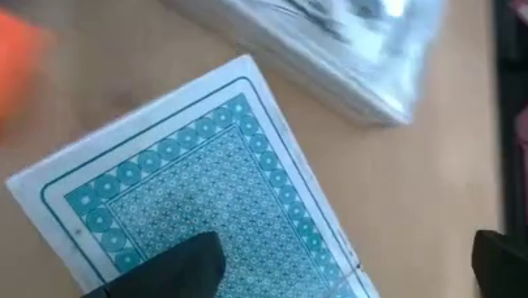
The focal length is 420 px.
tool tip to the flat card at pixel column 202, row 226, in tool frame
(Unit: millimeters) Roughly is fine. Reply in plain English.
34 mm left, 8 mm up and 5 mm back from the fingertips.
